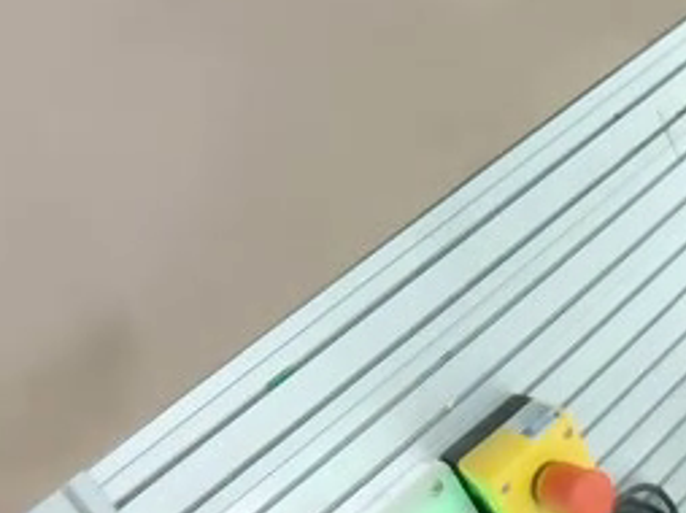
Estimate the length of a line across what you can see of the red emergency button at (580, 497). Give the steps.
Physical size ≈ 4.9 cm
Edge pixels: (536, 489), (614, 503)
Size in the image = √((614 - 536)² + (503 - 489)²) = 79 px
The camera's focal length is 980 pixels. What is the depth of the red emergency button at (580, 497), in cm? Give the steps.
Distance from the camera = focal length × physical size / size in the image = 980 × 4.9 / 79 = 60.8 cm
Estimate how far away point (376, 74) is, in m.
0.44
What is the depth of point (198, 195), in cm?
39.8
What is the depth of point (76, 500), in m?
0.52
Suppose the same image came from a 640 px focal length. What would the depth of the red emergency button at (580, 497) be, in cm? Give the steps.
Distance from the camera = focal length × physical size / size in the image = 640 × 4.9 / 79 = 39.7 cm
